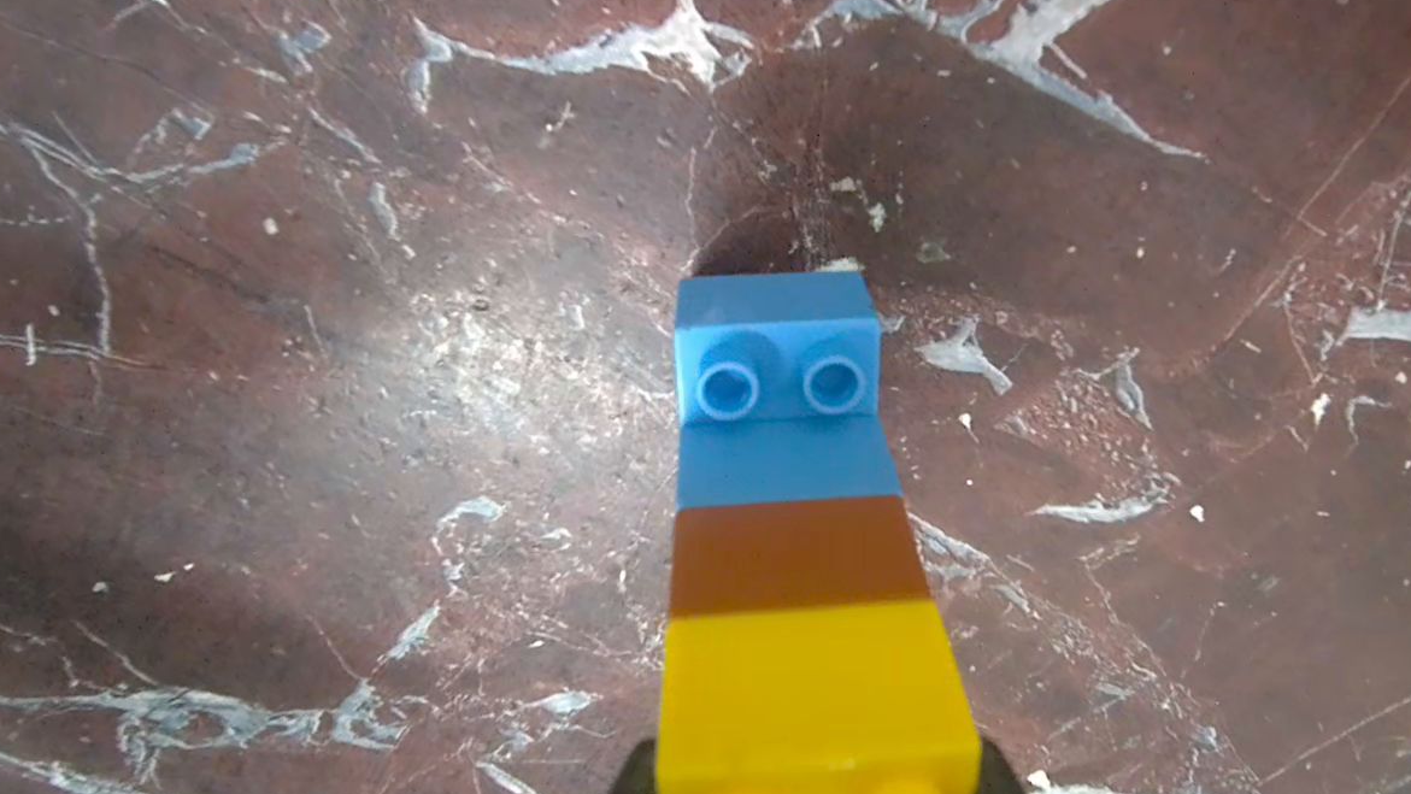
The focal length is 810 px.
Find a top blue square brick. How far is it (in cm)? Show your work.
Pixel: (776, 336)
Edge pixels: (675, 352), (878, 342)
Span in the image = √((878 - 675)² + (352 - 342)²) = 203 px
Physical span ≈ 3.1 cm
Depth = focal length · physical span / span in the image = 810 · 3.1 / 203 = 12.4 cm
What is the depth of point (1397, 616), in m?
0.25
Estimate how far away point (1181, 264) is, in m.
0.19
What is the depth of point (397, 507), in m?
0.20
